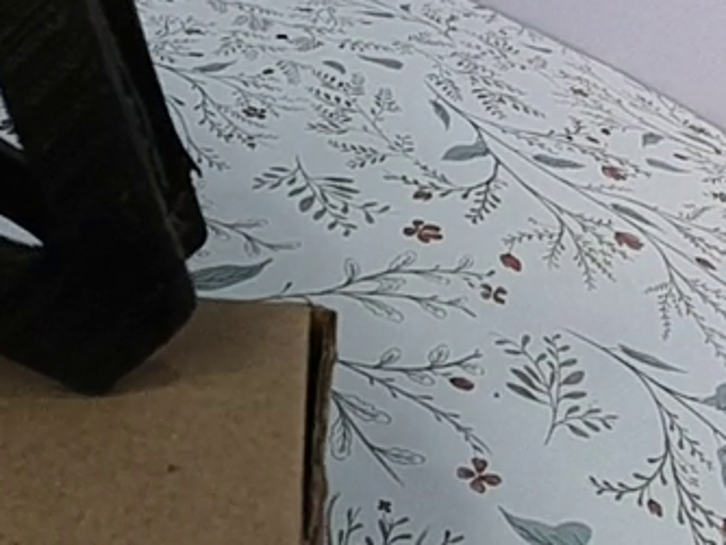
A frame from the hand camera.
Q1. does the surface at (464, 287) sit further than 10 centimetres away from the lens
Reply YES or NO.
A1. YES

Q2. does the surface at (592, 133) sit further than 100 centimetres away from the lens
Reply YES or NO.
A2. NO

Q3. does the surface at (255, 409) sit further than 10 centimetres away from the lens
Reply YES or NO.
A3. NO

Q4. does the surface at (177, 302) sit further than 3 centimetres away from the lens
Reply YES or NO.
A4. YES

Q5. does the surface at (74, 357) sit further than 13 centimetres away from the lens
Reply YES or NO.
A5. NO

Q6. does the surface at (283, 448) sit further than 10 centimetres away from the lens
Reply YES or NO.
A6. NO

